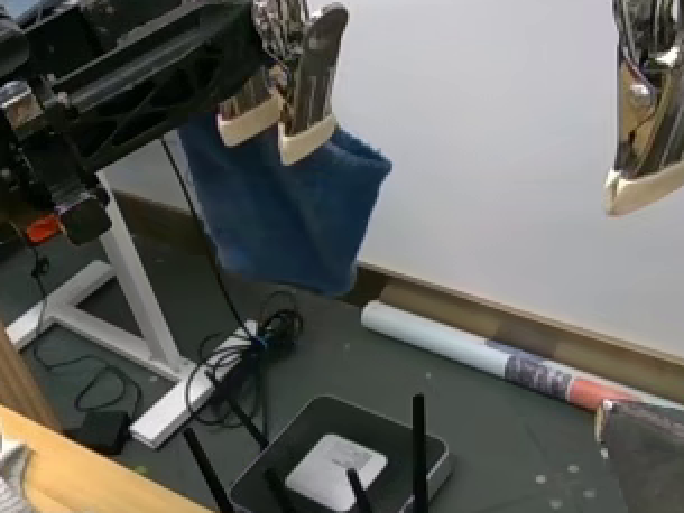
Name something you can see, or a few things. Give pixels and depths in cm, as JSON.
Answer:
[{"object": "already-clipped blue knit sock", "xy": [292, 193], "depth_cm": 29.4}]

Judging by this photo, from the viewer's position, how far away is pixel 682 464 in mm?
90

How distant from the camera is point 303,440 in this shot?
1.195 metres

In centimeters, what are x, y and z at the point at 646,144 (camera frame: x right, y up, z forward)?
(5.9, 2.2, 18.4)

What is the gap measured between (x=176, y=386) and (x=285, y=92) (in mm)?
1182

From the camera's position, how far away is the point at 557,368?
125.9cm

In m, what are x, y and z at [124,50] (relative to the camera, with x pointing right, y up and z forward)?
(-0.056, 0.053, 0.224)

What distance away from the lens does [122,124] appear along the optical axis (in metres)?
0.226

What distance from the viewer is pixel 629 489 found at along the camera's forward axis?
0.101m

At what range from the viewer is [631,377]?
4.170ft

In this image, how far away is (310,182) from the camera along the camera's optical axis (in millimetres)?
291

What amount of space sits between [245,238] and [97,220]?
0.305 feet

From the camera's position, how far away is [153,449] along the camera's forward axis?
4.259ft

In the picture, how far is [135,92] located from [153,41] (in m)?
0.015

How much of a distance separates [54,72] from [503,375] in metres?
1.107
